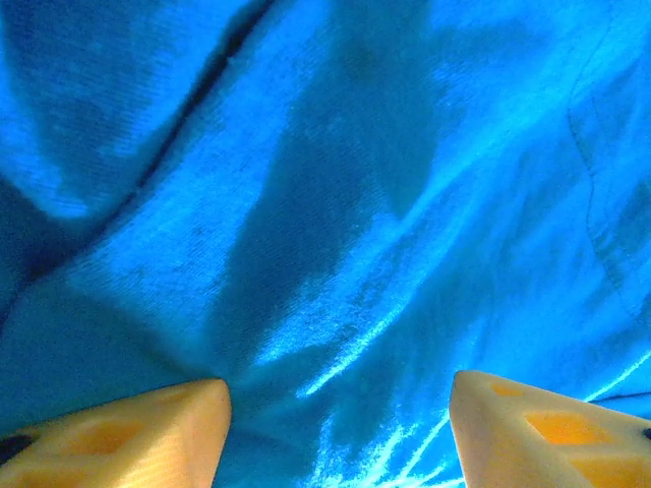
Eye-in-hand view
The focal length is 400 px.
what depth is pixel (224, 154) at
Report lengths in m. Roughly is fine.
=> Measured from the camera, pixel (224, 154) is 0.07 metres away.
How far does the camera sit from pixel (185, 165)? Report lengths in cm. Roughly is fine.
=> The distance from the camera to pixel (185, 165) is 6 centimetres.
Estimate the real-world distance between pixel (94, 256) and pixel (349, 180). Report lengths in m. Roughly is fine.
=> Pixel (94, 256) and pixel (349, 180) sit about 0.05 metres from each other.
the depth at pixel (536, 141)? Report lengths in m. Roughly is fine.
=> Pixel (536, 141) sits 0.09 metres from the camera.
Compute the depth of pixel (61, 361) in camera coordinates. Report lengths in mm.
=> Pixel (61, 361) lies at roughly 66 millimetres from the camera.
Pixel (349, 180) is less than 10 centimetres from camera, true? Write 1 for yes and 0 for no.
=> 1
